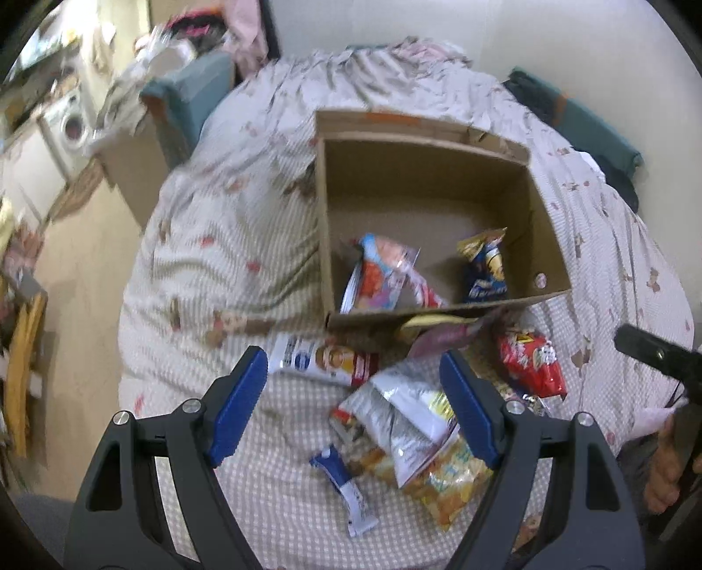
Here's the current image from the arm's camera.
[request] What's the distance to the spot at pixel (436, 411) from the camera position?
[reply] Approximately 17.5 cm
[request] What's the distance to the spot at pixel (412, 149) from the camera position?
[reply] Approximately 27.3 cm
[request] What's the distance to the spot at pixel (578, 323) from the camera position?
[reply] Approximately 29.2 cm
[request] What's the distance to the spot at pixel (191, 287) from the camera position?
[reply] Approximately 30.0 cm
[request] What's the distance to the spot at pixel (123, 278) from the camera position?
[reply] Approximately 84.3 cm
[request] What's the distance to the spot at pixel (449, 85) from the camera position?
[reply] Approximately 86.1 cm
